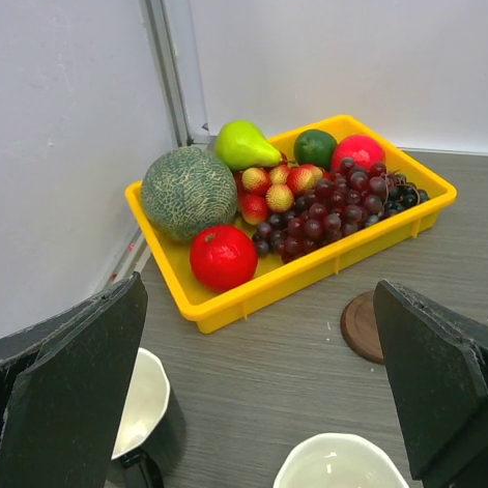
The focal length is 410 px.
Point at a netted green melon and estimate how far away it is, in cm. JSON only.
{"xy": [189, 187], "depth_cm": 46.5}
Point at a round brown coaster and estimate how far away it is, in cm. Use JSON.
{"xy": [359, 322], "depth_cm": 43.7}
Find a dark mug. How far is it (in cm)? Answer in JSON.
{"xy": [149, 446], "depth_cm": 28.3}
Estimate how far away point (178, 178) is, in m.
0.465
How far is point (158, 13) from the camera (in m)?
0.616
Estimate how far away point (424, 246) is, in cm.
52.8
